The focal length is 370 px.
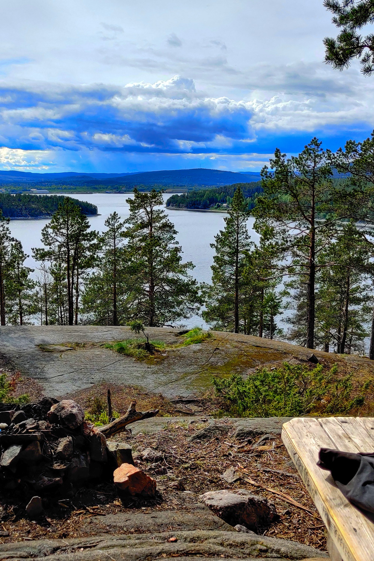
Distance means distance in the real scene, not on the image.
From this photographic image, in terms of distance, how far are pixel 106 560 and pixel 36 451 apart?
1.22 m

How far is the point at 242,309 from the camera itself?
100 ft

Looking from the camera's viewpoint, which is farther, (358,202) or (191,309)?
(191,309)

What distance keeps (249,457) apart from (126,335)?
12.0 meters

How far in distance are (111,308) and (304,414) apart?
25.7m

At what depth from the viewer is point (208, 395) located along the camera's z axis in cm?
972

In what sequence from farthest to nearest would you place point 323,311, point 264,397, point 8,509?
point 323,311
point 264,397
point 8,509

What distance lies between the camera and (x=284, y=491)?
3799 mm

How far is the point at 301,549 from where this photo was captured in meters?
2.71

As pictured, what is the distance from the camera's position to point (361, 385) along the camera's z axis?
9.10 metres

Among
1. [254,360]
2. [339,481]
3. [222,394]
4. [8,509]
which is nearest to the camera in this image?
[339,481]

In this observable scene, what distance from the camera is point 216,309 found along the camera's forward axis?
28.4 metres

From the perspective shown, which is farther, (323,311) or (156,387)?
(323,311)

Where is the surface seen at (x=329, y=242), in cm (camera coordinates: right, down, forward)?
(647, -172, 1689)

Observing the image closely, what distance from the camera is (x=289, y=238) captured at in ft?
55.6

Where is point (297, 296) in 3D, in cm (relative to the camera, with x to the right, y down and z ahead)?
(852, 120, 2872)

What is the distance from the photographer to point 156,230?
26.1 m

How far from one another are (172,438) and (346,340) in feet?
89.3

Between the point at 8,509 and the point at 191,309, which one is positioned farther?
the point at 191,309

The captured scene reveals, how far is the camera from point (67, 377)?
1153 centimetres

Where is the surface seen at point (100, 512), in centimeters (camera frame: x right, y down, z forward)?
(-70, 187, 301)

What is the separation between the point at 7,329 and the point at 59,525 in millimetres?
15811

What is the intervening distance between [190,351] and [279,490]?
9980 mm
